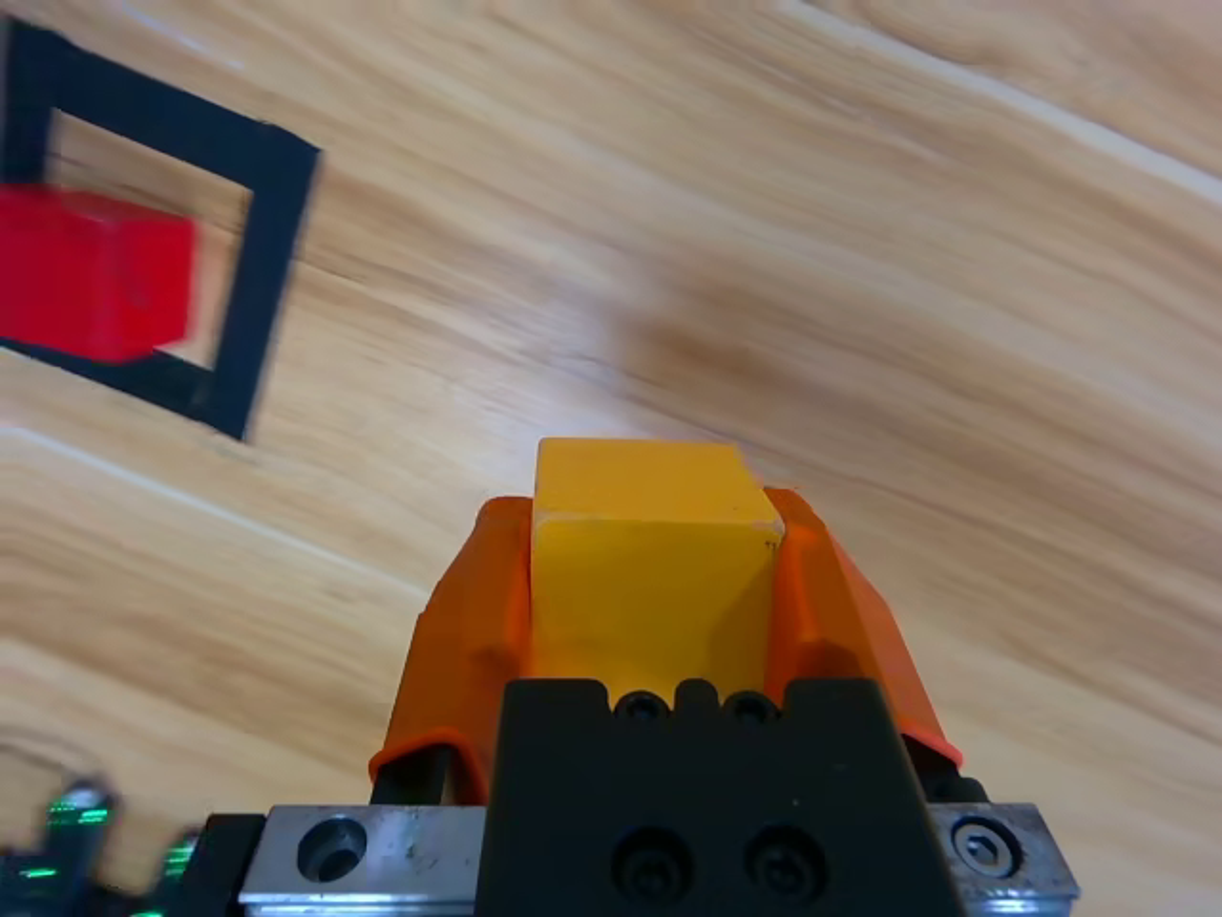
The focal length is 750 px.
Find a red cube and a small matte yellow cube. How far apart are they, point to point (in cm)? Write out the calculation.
Red cube: pixel (96, 268), depth: about 20.2 cm
Small matte yellow cube: pixel (655, 543), depth: about 12.1 cm
Gap across the image: about 16.2 cm
Depth gap = 20.2 - 12.1 = 8.1 cm
Total distance = sqrt(gap across the image^2 + depth gap^2) = sqrt(16.2^2 + 8.1^2) = 18.1 cm
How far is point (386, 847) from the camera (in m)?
0.077
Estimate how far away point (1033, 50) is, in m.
0.202
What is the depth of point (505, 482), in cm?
25.5
